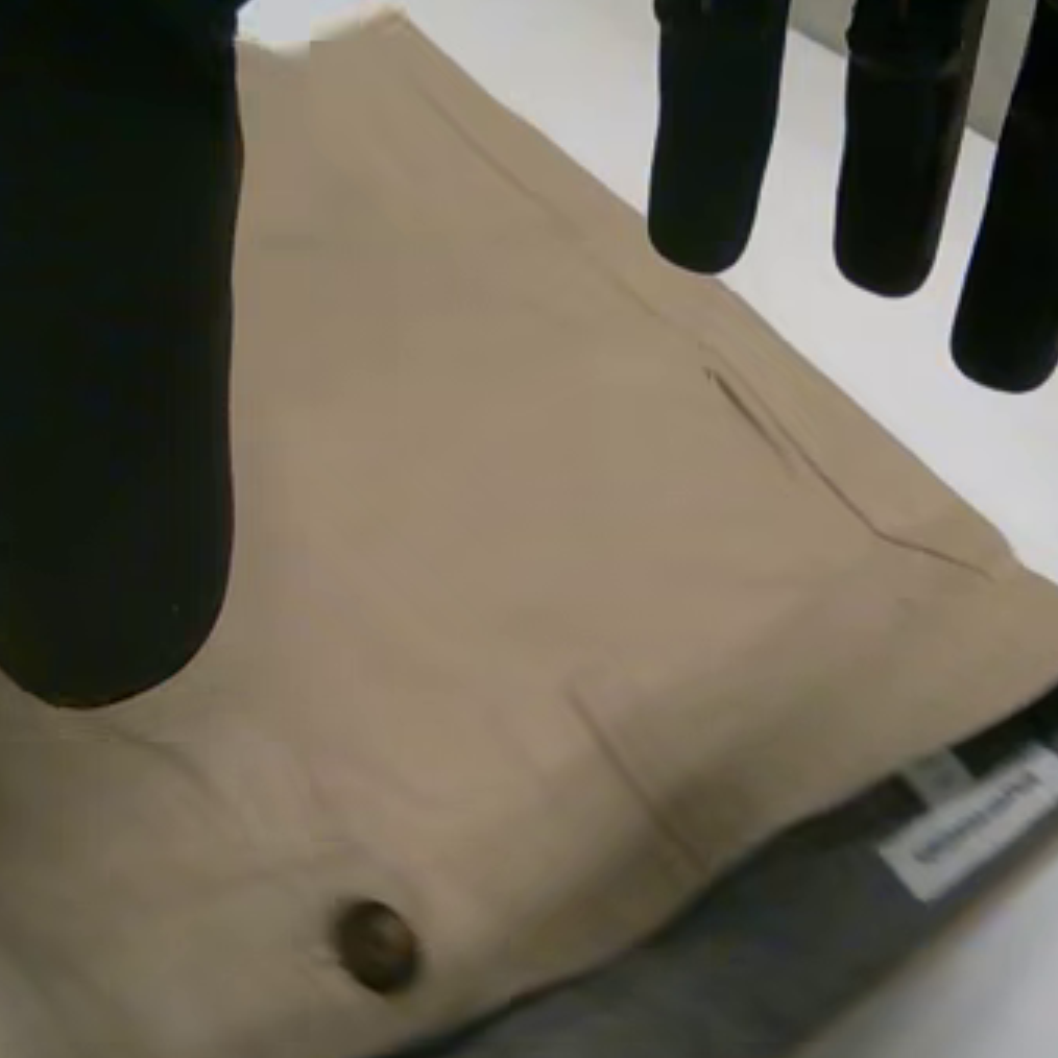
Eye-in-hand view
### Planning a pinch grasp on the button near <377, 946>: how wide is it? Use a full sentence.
Width-wise, the button near <377, 946> comes in at 20mm.

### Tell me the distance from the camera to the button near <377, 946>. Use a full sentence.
The button near <377, 946> is at a depth of 247mm.

